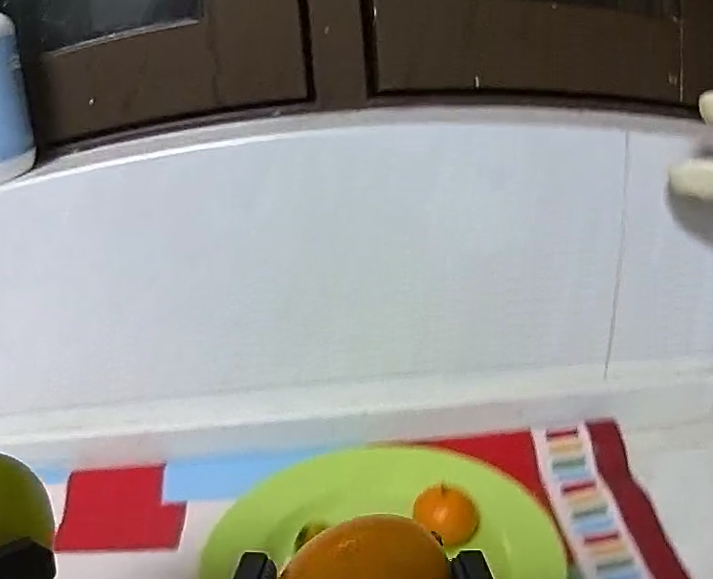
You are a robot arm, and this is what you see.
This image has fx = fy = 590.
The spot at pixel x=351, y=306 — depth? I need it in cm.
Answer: Approximately 42.3 centimeters
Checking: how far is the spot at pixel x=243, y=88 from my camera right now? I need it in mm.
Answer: Approximately 429 millimeters
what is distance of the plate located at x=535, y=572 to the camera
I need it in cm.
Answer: Approximately 30.2 centimeters
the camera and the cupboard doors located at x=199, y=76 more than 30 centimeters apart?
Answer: Yes
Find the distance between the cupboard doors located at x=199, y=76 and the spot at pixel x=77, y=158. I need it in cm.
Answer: Approximately 11.0 centimeters
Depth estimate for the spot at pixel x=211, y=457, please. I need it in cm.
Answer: Approximately 43.4 centimeters
